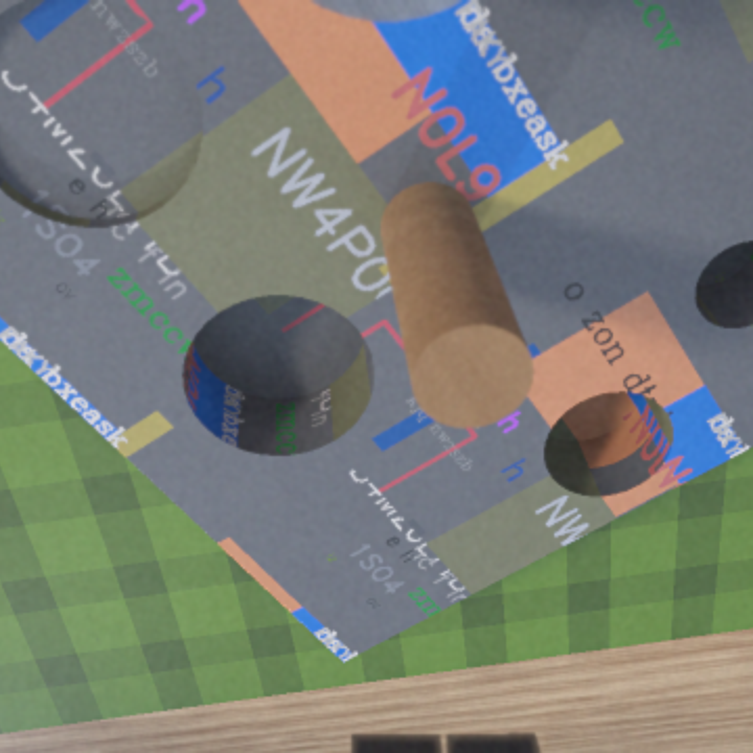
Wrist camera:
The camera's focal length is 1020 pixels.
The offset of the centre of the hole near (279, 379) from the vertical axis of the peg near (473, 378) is 4 centimeters.
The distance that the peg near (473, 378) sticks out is 5 centimeters.
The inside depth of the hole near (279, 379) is 2 centimeters.
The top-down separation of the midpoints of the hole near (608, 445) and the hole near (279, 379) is 7 centimeters.
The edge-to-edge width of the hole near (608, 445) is 3 centimeters.
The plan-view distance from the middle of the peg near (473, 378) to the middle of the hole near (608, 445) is 6 centimeters.
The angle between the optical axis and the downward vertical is 33 degrees.
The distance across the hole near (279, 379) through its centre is 4 centimeters.
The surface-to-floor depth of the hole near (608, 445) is 2 centimeters.
